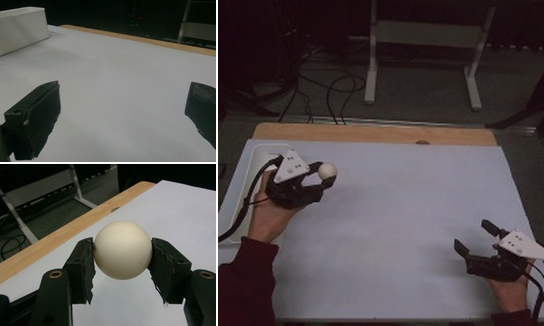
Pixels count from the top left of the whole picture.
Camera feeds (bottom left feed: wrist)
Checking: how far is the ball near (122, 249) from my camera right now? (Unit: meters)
Depth: 0.078 meters.
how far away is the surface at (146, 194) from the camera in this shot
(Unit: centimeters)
The camera is 51.7 centimeters from the surface at (146, 194).
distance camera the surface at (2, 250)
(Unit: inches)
It's about 55.5 inches away.
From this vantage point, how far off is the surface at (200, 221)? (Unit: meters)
Somewhere near 0.380 meters.
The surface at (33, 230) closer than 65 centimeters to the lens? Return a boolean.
False
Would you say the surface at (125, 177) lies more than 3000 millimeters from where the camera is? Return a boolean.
False
